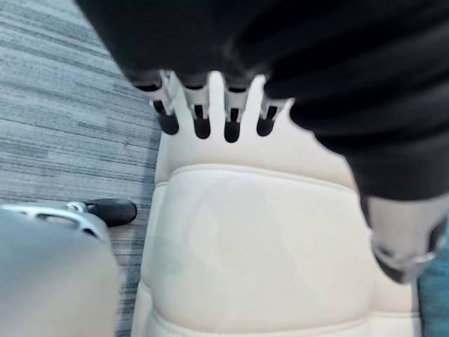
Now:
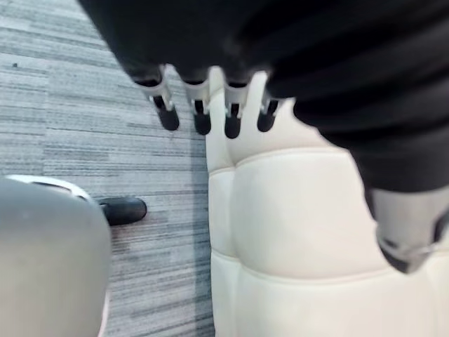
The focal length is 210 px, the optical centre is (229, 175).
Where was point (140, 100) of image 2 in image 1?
[98, 100]
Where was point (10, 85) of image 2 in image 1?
out of view
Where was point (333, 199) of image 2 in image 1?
[250, 233]
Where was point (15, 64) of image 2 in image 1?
out of view
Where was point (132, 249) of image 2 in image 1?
hidden
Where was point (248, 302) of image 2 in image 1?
out of view
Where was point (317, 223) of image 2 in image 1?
[224, 261]
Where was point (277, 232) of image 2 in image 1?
[177, 266]
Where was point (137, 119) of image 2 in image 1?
[91, 119]
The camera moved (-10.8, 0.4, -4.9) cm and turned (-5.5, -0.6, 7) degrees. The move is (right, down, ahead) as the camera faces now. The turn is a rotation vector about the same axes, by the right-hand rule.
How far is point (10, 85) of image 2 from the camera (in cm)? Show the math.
Match in image 1: out of view, so can't triangulate
Depth ≈ 46.2 cm
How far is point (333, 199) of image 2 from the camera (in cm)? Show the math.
Match in image 1: (250, 233)
Lens distortion: small
Without the rotation = (250, 233) rotated by (5.5, 0.6, -7) degrees = (257, 209)
Shift in x = 257 - 333 = -76 px
Pixels from centre = 257 - 229 = 28 px
Depth = (focal length × move right - pixels from centre × move ahead) / shift = (210 × (-10.8) - 28 × (-4.9)) / (-76) = (-2268 - (-137.2)) / (-76) = -2130.8 / (-76) = 28.0 cm
